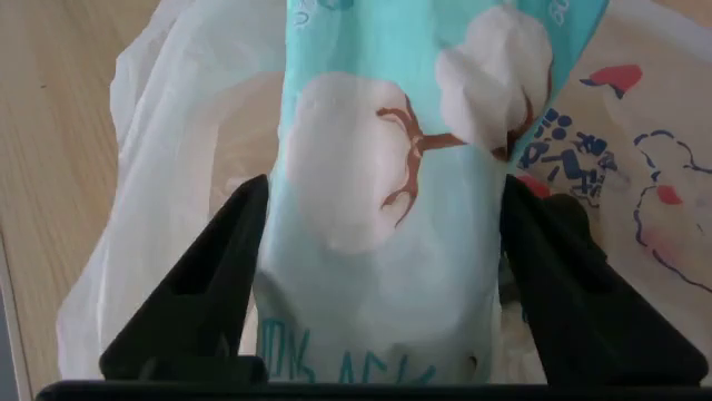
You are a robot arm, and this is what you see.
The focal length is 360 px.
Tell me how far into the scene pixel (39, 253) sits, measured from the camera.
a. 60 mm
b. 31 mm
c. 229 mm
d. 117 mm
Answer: c
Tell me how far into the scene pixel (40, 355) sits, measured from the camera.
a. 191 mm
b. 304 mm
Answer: a
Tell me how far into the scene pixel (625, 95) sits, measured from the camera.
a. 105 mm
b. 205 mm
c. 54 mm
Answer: b
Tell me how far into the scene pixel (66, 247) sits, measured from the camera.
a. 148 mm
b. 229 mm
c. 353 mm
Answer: b
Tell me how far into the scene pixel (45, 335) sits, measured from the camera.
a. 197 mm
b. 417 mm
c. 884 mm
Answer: a
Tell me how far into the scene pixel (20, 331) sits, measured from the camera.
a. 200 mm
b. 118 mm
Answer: a
